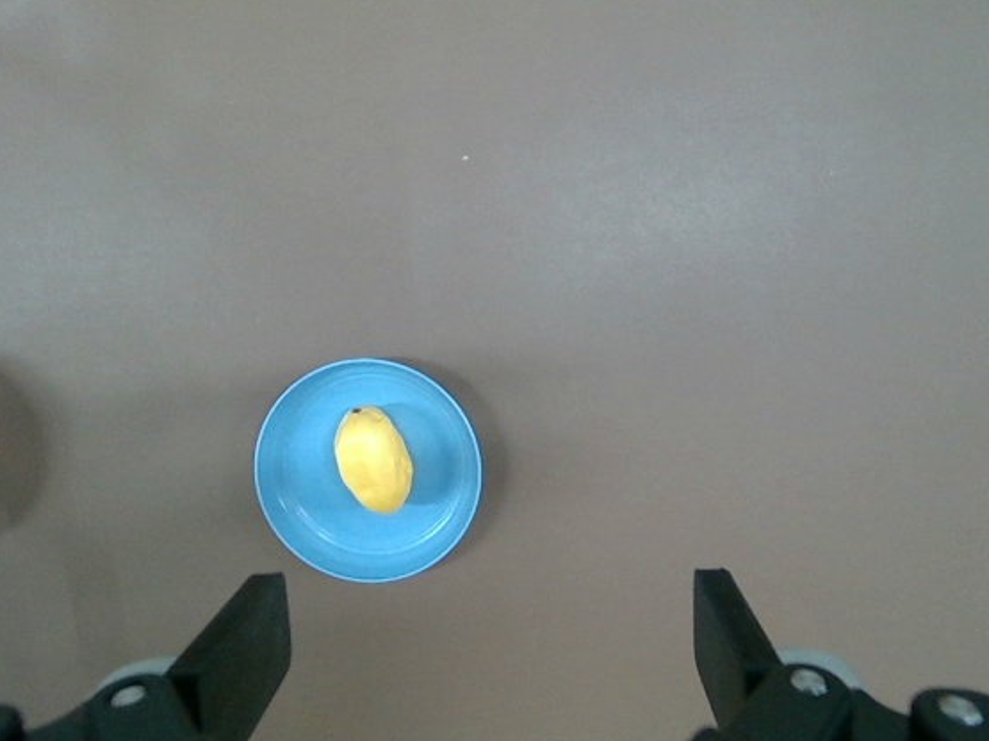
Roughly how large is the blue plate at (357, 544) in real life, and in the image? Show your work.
Real size ≈ 19.4 cm
Edge pixels: (255, 471), (480, 471)
Size in the image = 480 - 255 = 225 px
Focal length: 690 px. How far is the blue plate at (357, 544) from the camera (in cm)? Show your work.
Distance = focal length * real size / size in the image = 690 * 19.4 / 225 = 59.5 cm
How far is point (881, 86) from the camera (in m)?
0.576
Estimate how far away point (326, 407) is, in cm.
59.9
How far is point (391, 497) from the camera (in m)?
0.555
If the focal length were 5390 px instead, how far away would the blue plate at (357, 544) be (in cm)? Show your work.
Distance = focal length * real size / size in the image = 5390 * 19.4 / 225 = 464.7 cm
